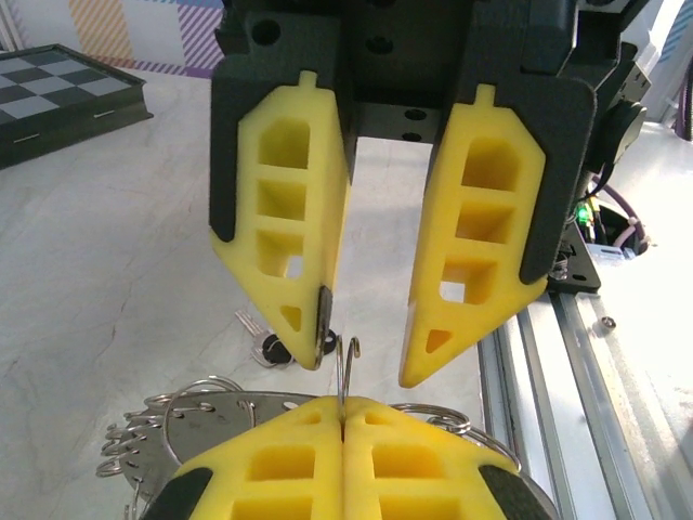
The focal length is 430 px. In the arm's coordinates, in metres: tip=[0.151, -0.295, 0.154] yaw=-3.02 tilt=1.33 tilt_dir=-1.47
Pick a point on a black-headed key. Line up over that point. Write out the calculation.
Black-headed key: at (273, 350)
Where the gripper would land: below the picture
Error right in the picture ≈ -0.034 m
Error up in the picture ≈ 0.120 m
Picture right, in the arm's axes = (cos(yaw), sin(yaw)) = (cos(-3.02), sin(-3.02)) = (-0.993, -0.121)
Picture up, in the arm's axes = (-sin(yaw), cos(yaw)) = (0.121, -0.993)
Move = error right × picture right + error up × picture up = -0.034 × (-0.993, -0.121) + 0.120 × (0.121, -0.993) = (0.048, -0.115) m
Target = tip + move = (0.151, -0.295) + (0.048, -0.115) = (0.199, -0.410) m
Distance to move = √(0.048² + (-0.115)²) = 0.125 m
Lined up before the move (within 0.02 m)? 0.125 ≥ 0.02, so no
